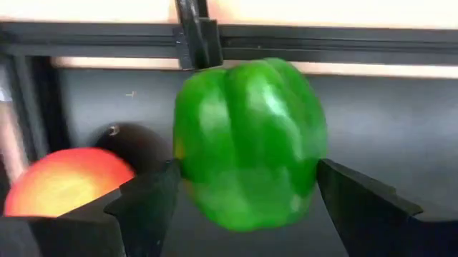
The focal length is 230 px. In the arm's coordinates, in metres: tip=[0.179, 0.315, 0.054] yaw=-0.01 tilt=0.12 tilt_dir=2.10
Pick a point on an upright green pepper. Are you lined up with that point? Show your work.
Upright green pepper: pixel (249, 143)
Where the gripper would land: (251, 170)
Error right in the image ≈ -0.001 m
Error up in the image ≈ 0.017 m
Image right, in the arm's axes = (cos(yaw), sin(yaw)) = (cos(-0.01), sin(-0.01)) = (1.000, -0.010)
Image up, in the arm's axes = (-sin(yaw), cos(yaw)) = (0.010, 1.000)
Move = error right * image right + error up * image up = -0.001 * (1.000, -0.010) + 0.017 * (0.010, 1.000) = (-0.001, 0.017) m
Target = tip + move = (0.179, 0.315) + (-0.001, 0.017) = (0.178, 0.332) m
Distance to move = sqrt((-0.001)^2 + 0.017^2) = 0.017 m
Lined up (within 0.02 m)? 0.017 < 0.02, so yes
